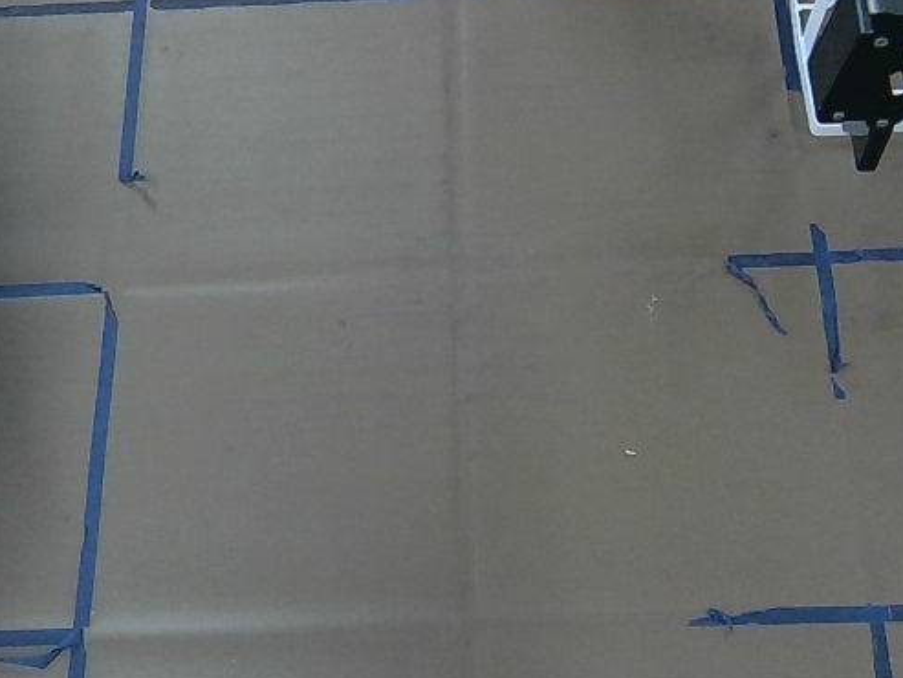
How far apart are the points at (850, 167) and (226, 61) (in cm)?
46.3
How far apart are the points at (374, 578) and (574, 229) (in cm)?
27.6
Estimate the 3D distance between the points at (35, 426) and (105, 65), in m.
0.29
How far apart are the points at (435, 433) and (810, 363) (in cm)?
25.1
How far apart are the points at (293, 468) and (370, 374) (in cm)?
8.1
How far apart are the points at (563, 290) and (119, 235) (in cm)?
31.7
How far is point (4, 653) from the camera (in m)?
0.80
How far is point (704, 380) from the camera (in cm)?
84.4
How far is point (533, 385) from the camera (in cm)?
84.5
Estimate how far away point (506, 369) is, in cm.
85.3
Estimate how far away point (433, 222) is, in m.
0.90
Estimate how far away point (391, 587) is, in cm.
79.7
